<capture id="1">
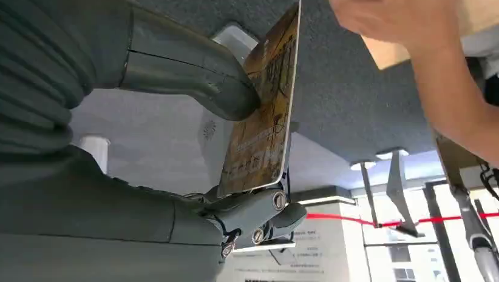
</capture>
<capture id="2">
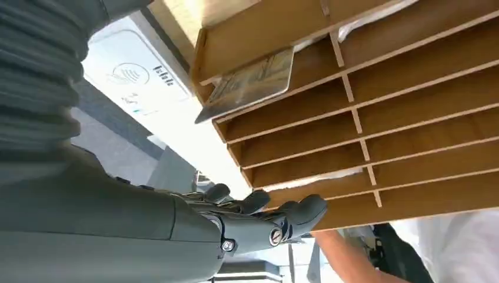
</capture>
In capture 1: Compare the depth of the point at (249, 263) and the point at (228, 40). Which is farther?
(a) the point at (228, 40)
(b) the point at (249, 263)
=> b
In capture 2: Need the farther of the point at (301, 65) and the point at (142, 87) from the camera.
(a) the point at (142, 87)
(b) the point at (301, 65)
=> a
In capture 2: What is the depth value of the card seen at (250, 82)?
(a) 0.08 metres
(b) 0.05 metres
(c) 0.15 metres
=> c
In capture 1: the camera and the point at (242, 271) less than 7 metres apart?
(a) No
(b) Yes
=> b
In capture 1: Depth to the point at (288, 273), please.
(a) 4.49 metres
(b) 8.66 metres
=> a
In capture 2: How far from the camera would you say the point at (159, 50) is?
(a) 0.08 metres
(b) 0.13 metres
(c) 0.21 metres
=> c
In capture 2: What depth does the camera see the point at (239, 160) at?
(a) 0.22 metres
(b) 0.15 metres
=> a
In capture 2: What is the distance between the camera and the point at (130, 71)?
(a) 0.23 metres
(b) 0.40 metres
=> a
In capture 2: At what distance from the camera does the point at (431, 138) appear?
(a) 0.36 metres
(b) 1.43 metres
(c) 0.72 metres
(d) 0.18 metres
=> d
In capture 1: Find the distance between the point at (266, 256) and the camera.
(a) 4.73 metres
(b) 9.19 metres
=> a
